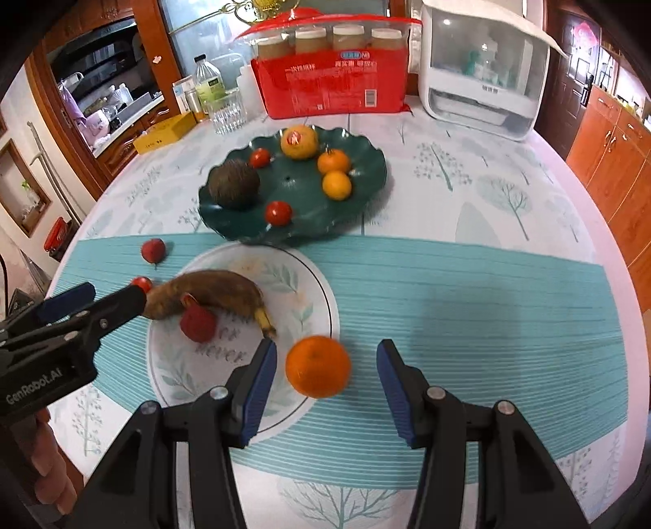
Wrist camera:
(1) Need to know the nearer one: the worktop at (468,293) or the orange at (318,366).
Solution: Between the worktop at (468,293) and the orange at (318,366), the one closer to the camera is the orange.
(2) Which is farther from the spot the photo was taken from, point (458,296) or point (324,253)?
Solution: Of point (458,296) and point (324,253), the more distant from the viewpoint is point (324,253).
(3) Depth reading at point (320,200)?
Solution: The depth at point (320,200) is 10.9 inches.
